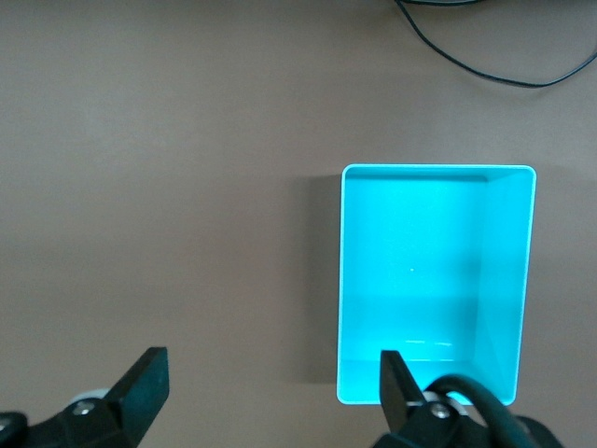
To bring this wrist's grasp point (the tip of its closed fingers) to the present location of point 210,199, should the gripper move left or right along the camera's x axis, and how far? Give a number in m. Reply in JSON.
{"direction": "left", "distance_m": 0.127}

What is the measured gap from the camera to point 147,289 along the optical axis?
571mm

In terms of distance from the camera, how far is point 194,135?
541 mm

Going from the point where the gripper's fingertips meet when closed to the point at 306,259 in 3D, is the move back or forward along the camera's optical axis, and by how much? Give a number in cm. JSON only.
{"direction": "forward", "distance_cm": 39.9}

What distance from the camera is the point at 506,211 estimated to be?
510 millimetres

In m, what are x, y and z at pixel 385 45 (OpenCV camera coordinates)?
(0.123, -0.262, 0.521)

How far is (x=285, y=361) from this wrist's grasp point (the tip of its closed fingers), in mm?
450

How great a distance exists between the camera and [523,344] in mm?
576

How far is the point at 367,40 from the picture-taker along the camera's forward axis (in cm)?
52.1

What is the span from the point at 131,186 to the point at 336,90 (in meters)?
0.343

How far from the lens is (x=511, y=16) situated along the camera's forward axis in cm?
51.4

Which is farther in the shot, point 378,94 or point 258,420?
point 258,420

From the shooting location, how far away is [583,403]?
58.7cm

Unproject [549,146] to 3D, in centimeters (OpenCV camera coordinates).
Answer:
(37.4, -11.9, 53.7)

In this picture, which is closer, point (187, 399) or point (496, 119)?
point (496, 119)

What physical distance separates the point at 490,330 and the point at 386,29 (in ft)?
1.550

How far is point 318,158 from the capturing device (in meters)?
0.543

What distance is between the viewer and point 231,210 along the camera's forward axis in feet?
1.818

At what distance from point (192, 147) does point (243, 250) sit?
17.5 cm

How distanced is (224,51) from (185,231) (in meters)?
0.273

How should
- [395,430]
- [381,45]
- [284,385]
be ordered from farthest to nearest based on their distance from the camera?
[284,385]
[381,45]
[395,430]

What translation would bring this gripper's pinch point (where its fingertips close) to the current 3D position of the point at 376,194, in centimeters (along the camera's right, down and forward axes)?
(12.5, -10.7, 38.4)

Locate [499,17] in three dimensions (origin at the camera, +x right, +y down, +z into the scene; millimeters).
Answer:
(286, -300, 515)

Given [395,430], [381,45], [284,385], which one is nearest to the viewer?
[395,430]

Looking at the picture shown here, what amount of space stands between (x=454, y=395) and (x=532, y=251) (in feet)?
1.026

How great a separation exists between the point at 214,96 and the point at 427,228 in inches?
14.87
